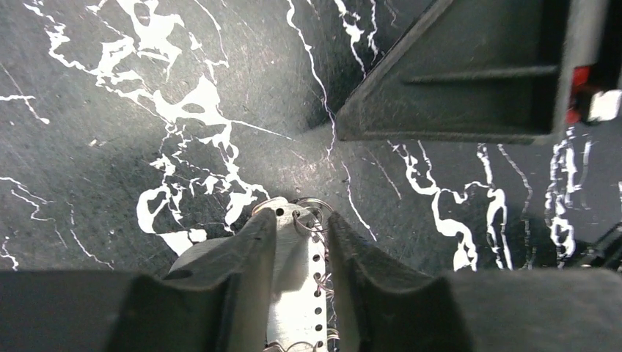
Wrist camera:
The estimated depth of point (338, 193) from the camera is 178 mm.
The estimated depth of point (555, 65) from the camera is 95 mm.
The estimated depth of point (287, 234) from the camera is 168 mm.
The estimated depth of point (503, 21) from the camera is 104 mm.
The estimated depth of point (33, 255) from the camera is 127 mm.
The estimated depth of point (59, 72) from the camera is 124 mm.
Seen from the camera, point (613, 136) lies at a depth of 276 mm.
